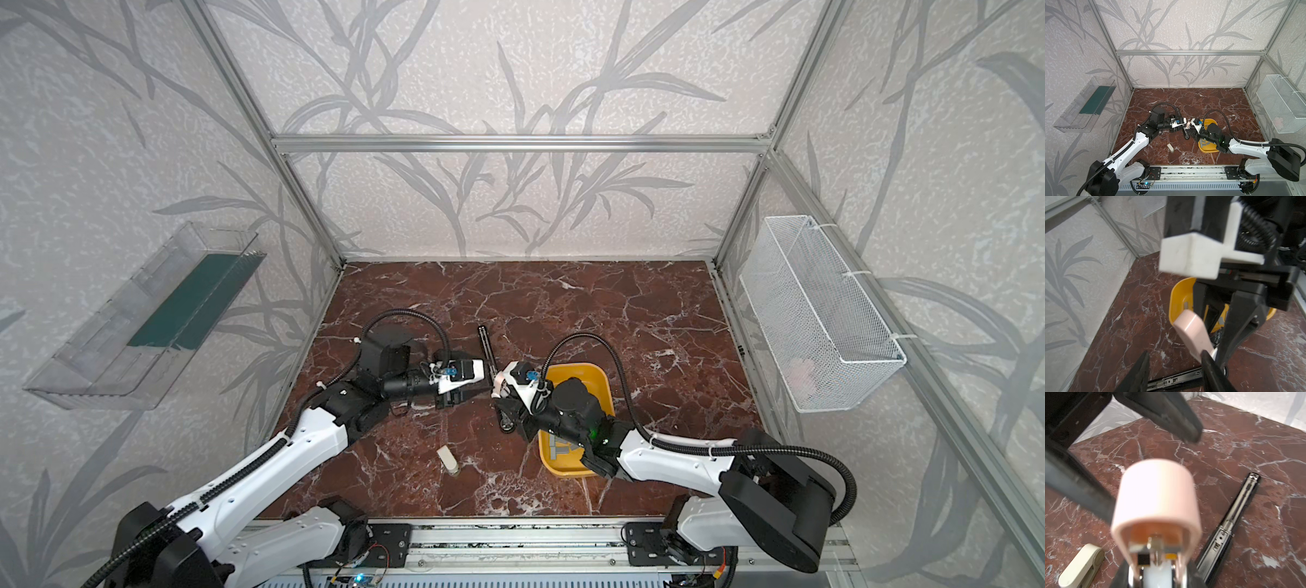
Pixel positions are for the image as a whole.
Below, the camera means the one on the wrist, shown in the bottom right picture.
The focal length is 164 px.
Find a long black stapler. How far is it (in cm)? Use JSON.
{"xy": [1231, 525], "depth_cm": 25.4}
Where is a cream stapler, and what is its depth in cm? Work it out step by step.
Pixel: (1081, 569)
Edges: (1069, 563), (1094, 577)
Size in the image = sqrt((1094 - 1069)^2 + (577 - 563)^2) = 29 px
Actual size ≈ 4.1 cm
Depth = focal length * actual size / size in the image = 164 * 4.1 / 29 = 23.2 cm
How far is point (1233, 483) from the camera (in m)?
0.346
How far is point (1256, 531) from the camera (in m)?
0.268
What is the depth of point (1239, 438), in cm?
45.7
